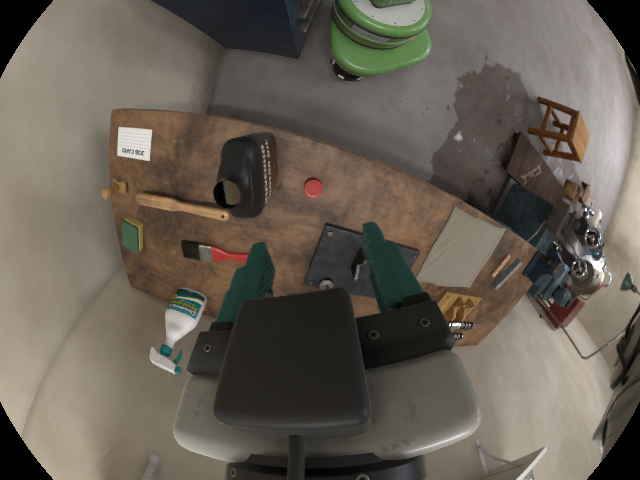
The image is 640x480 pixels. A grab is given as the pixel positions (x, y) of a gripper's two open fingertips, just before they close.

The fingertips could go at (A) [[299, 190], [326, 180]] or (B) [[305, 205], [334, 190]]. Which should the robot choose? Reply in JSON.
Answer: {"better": "A", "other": "slips"}

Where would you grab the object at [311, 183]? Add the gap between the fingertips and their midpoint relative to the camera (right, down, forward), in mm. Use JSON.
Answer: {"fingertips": [[298, 186], [327, 186]], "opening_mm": 61, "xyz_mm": [-15, -109, 433]}

